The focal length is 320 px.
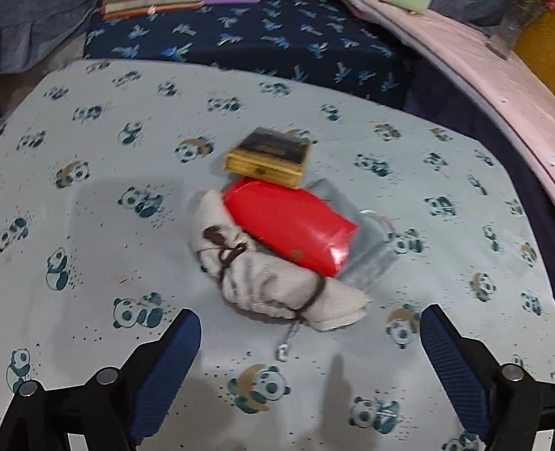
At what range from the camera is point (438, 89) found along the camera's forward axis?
64.7 centimetres

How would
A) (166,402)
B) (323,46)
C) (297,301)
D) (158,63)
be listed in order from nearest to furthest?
(166,402), (297,301), (158,63), (323,46)

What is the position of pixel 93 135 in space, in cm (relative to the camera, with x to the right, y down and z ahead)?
(-18.3, -8.6, 26.3)

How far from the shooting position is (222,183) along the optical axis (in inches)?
10.10

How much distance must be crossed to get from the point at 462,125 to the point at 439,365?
707 mm

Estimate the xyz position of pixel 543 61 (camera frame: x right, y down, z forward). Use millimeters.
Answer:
(956, -608, 721)

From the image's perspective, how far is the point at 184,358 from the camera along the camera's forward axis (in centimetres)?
9.9

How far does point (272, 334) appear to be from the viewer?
0.638 feet

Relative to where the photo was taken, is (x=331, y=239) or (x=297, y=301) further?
(x=331, y=239)

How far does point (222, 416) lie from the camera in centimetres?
16.0

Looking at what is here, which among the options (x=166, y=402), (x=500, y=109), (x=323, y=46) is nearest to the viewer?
(x=166, y=402)

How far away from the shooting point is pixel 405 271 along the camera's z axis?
0.788 feet

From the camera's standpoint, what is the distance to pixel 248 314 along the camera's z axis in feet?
0.653

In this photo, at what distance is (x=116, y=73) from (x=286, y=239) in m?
0.316

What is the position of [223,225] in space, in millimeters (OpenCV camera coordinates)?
(-34, 0, 195)

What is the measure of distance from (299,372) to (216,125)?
0.234m

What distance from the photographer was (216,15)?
0.528 metres

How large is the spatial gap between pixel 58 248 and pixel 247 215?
14.9 cm

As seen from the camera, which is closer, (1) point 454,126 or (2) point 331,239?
(2) point 331,239

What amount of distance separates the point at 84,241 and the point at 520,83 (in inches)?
40.51

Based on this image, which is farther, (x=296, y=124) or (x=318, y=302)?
(x=296, y=124)

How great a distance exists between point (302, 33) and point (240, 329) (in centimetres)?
58.2

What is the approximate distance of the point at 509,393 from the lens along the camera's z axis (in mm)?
56
